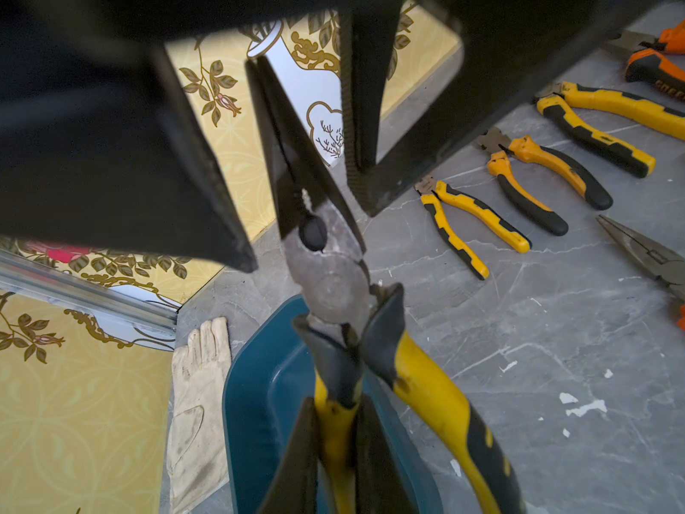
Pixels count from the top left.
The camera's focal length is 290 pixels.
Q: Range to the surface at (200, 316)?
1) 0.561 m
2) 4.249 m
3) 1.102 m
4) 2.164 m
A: 1) 0.561 m
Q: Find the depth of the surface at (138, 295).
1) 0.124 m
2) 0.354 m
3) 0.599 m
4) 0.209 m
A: 3) 0.599 m
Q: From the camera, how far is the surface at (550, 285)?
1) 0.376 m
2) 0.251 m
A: 2) 0.251 m
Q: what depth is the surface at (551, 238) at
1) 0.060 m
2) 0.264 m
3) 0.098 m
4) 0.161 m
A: 2) 0.264 m
